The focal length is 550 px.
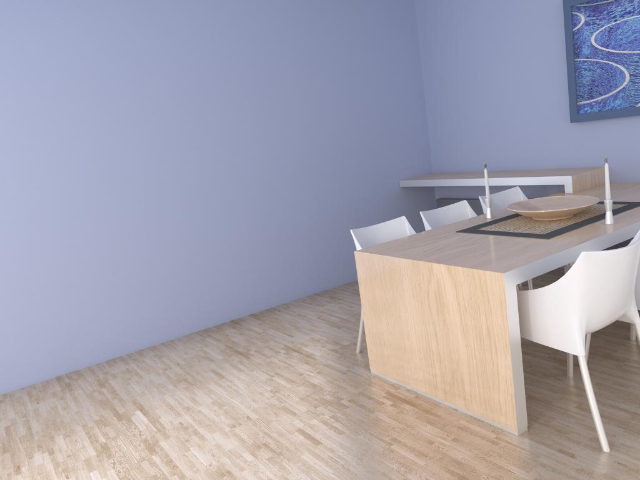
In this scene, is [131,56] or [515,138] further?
[515,138]

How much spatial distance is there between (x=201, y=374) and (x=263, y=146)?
1.97m

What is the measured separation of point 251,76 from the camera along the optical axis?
4503 millimetres

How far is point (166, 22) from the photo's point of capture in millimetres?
4096

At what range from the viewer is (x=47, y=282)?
3782mm

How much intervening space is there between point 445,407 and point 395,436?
336 millimetres

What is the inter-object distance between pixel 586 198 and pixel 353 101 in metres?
2.45

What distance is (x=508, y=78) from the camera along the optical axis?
186 inches

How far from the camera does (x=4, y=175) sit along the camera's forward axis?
3.59 metres

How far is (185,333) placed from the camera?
4350 millimetres

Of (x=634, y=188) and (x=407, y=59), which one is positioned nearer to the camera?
(x=634, y=188)

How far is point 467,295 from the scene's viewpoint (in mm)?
2422

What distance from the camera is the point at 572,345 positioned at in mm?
2218

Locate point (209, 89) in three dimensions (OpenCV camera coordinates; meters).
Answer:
(-0.86, -1.17, 4.31)

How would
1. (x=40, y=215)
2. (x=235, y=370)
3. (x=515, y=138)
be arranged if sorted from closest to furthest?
(x=235, y=370)
(x=40, y=215)
(x=515, y=138)

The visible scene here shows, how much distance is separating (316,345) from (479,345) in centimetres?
150

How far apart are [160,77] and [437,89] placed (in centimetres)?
267

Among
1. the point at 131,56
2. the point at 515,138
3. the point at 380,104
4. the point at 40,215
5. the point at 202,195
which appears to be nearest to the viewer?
the point at 40,215

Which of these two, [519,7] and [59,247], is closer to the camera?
[59,247]

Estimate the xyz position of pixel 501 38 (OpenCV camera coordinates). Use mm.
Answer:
(1534, -1703, 4684)

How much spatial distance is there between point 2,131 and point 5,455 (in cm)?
199

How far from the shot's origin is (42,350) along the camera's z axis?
3793 millimetres

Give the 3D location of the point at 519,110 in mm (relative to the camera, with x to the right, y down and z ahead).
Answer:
(1689, -1092, 4689)
